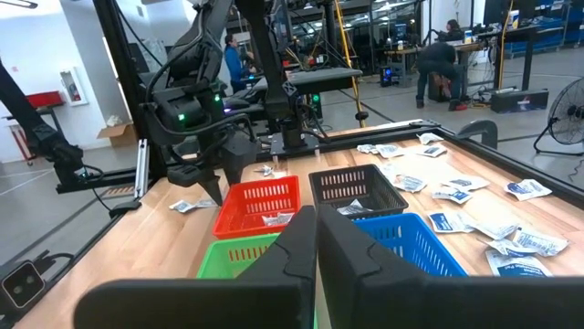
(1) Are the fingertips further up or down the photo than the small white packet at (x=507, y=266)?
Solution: up
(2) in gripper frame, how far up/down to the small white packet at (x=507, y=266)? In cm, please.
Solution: down by 15.4
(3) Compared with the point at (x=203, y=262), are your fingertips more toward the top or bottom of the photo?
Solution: top
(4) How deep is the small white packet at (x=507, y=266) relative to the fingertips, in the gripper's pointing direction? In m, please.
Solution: 0.159
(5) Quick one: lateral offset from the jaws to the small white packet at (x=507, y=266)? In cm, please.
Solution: right by 21.9
